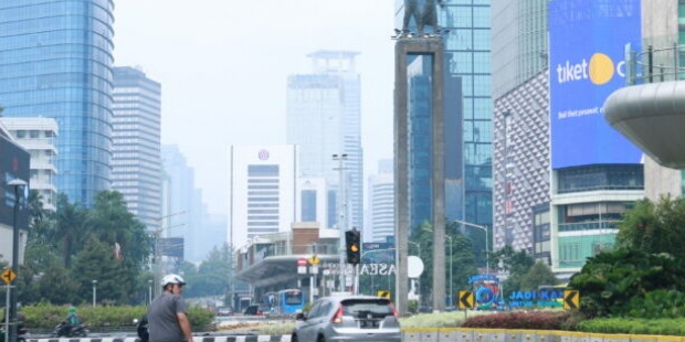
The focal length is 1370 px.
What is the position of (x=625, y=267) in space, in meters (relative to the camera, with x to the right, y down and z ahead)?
(8.28, 2.83, 39.94)

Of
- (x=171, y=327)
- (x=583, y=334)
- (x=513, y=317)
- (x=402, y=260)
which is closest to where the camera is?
(x=171, y=327)

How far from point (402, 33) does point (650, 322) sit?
27.6 m

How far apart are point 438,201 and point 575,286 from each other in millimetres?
19344

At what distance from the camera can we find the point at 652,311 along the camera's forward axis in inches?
1442

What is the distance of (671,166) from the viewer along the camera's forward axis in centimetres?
4263

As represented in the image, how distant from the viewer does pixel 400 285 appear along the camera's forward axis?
58.8 meters

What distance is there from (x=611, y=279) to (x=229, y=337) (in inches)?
814

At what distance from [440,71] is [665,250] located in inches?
675

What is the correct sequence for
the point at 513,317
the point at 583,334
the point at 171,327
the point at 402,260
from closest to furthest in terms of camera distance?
the point at 171,327, the point at 583,334, the point at 513,317, the point at 402,260

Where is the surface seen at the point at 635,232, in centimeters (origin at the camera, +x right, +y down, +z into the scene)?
(1010, 211, 4702)

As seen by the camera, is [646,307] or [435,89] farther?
[435,89]

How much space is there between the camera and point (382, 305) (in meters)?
30.8

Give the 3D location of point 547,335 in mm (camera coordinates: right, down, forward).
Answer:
(5711, 4603, 38126)

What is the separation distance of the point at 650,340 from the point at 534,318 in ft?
30.9

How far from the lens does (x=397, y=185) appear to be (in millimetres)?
58904

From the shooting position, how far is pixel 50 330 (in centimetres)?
7120

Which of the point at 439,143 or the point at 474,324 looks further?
the point at 439,143

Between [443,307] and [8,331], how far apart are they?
83.2 feet

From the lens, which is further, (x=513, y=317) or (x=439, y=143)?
(x=439, y=143)

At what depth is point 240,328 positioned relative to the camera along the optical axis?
230 ft

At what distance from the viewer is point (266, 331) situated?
61968 mm

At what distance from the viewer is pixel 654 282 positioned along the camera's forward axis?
1555 inches
